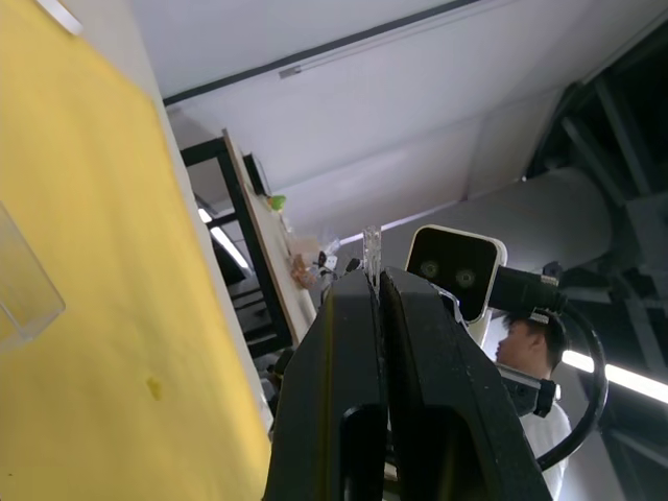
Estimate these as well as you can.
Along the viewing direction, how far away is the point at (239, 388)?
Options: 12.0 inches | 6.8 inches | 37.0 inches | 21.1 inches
21.1 inches
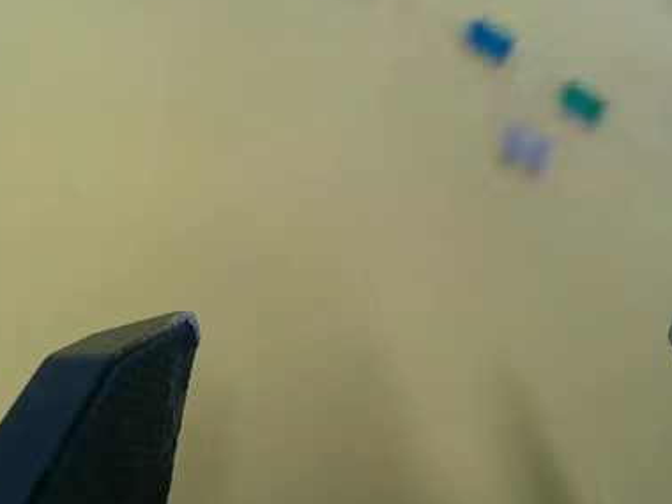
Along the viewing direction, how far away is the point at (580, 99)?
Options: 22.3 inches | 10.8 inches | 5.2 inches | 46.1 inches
10.8 inches
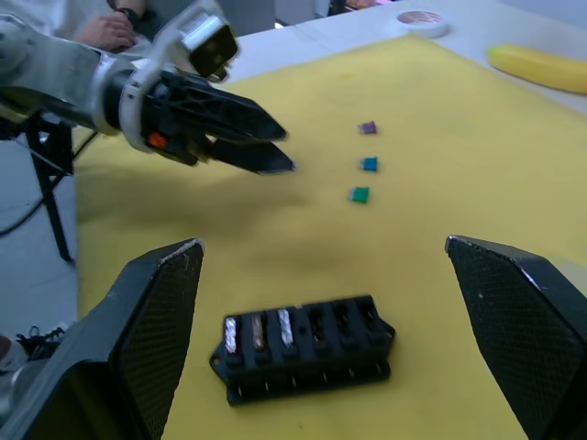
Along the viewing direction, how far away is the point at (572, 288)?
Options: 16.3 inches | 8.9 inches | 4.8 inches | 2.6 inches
2.6 inches
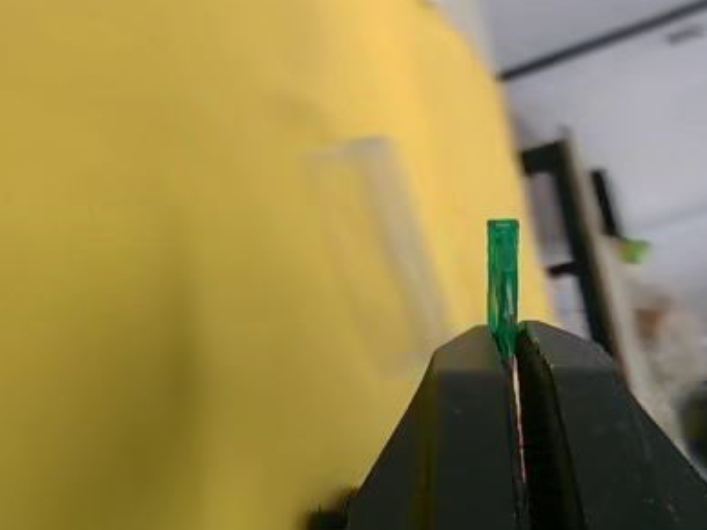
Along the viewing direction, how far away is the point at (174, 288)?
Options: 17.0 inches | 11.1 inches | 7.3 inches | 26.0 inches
7.3 inches
